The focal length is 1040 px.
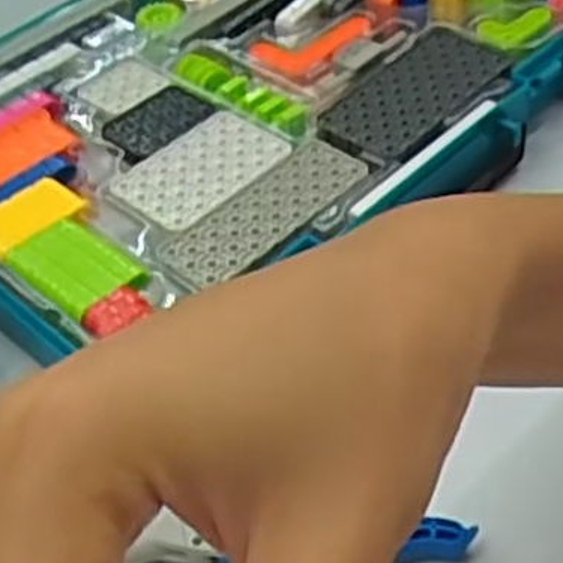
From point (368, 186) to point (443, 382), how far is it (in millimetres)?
274

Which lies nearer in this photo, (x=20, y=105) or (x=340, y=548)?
(x=340, y=548)

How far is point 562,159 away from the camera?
0.535 m

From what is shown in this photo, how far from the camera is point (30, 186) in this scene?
0.476 meters

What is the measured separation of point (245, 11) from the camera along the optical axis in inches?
22.30

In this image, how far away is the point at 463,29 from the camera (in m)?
0.540

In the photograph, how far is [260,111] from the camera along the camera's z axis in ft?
1.646

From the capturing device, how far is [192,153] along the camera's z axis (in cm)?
48.2

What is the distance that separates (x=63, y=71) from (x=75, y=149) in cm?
6.4

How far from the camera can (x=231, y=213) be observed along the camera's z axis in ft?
1.474

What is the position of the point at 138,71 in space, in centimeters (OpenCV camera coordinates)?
(-7.4, -10.9, 53.3)

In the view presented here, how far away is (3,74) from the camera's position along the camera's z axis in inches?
21.47

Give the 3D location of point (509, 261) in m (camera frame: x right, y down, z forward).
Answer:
(0.047, -0.004, 0.214)

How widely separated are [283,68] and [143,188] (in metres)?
0.112

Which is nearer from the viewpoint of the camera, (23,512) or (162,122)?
(23,512)

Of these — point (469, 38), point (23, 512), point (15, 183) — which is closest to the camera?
point (23, 512)

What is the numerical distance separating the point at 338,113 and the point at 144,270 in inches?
5.00

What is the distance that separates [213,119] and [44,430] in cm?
35.1

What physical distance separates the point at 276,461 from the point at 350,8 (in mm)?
432

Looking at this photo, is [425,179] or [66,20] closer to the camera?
[425,179]

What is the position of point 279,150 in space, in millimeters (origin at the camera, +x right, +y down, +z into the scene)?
(-1, -61, 478)

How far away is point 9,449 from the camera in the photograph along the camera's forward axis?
6.35 inches

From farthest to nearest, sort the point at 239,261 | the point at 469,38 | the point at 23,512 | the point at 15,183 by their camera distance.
the point at 469,38
the point at 15,183
the point at 239,261
the point at 23,512
